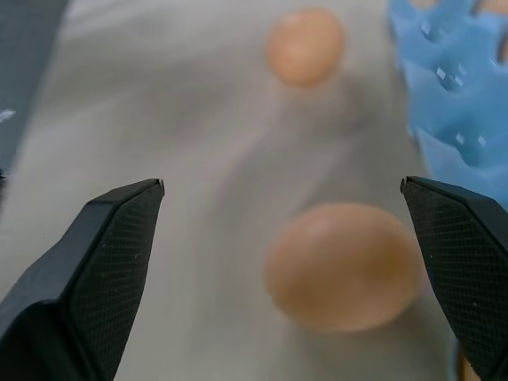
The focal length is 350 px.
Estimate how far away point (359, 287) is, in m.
0.106
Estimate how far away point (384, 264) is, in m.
0.107
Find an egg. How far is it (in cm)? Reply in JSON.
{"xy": [305, 43], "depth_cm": 18.7}
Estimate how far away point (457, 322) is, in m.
0.076
